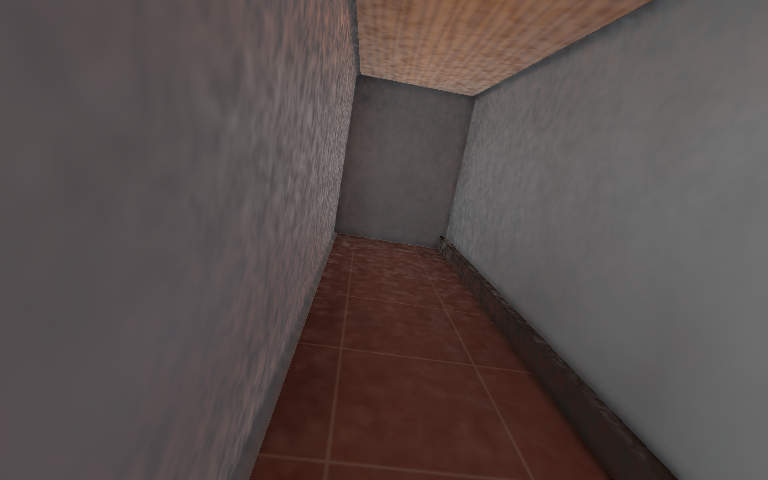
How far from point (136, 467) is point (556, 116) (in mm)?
1415

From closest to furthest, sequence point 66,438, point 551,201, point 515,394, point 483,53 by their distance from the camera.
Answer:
point 66,438 < point 515,394 < point 551,201 < point 483,53

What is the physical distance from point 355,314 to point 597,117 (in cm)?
97.3

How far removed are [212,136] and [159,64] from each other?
9.3cm

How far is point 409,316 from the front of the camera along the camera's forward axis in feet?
4.44

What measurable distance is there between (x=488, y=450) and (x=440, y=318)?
638mm

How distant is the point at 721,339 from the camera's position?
0.61 meters

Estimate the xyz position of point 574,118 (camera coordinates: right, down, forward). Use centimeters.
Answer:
(60.8, -38.8, 116.3)

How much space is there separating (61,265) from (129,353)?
0.09m

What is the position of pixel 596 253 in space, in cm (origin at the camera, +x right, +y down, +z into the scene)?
(55.9, 3.6, 95.9)

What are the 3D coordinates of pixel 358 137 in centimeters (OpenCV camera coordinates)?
(-16.5, -66.5, 236.4)

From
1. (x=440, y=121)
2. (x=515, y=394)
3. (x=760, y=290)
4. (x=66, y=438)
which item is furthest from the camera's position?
(x=440, y=121)

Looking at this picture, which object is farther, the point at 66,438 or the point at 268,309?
the point at 268,309

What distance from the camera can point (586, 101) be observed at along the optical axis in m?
1.11

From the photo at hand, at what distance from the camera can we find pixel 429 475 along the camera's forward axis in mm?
675

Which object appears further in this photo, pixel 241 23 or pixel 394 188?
pixel 394 188

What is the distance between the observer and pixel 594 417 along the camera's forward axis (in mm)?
820

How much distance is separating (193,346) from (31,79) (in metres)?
0.26

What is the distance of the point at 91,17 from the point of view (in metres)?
0.16

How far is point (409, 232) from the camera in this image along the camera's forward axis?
8.291 feet

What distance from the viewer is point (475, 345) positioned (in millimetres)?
1217

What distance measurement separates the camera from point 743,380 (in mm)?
572

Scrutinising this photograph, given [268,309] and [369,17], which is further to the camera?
[369,17]
